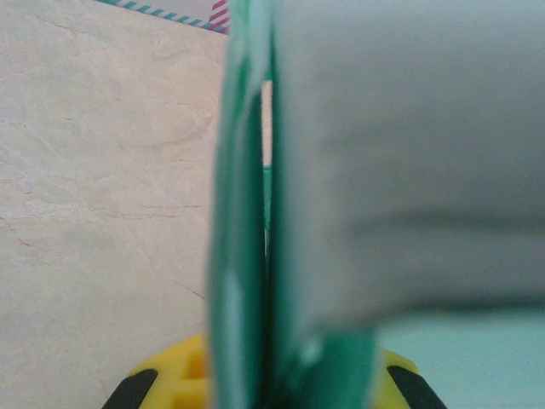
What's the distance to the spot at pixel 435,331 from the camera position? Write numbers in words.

thirteen centimetres

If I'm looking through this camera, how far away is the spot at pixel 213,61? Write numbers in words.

thirty centimetres

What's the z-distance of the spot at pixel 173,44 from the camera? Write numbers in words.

twenty-nine centimetres

